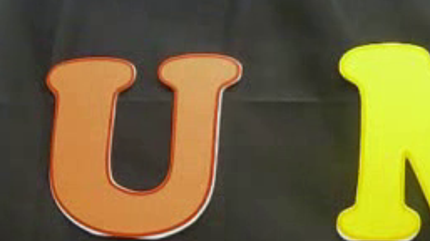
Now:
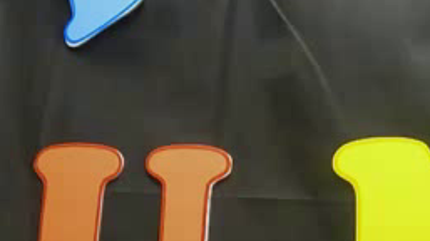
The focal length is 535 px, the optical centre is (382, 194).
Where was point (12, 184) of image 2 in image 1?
[23, 102]
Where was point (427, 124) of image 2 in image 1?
[428, 33]
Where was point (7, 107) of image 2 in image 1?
[18, 31]
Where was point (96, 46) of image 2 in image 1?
out of view
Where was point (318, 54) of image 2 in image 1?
out of view
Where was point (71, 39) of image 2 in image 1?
out of view
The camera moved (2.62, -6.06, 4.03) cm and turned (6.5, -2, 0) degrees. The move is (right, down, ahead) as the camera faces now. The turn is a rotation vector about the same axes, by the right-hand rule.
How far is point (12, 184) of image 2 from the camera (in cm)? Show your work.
In image 1: (23, 102)
Lens distortion: too large to triangulate
Estimated depth ≈ 59.6 cm
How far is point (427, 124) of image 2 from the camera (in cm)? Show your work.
In image 1: (428, 33)
Lens distortion: too large to triangulate
Estimated depth ≈ 63.3 cm
